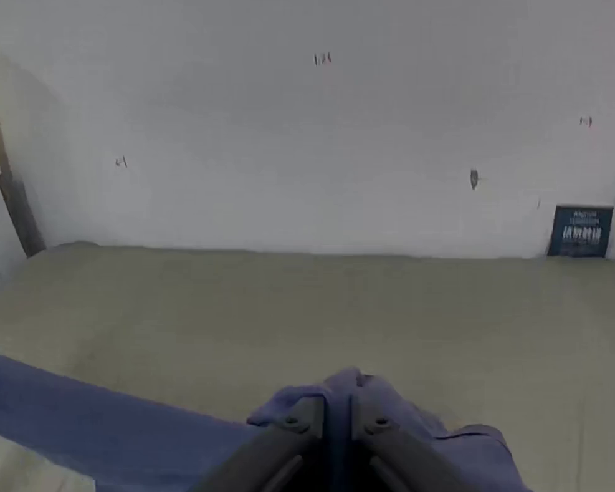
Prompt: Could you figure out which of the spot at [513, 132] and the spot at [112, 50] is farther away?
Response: The spot at [112, 50]

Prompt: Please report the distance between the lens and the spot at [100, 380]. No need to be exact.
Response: ~54 centimetres

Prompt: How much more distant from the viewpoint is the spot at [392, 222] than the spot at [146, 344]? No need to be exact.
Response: ~22 centimetres

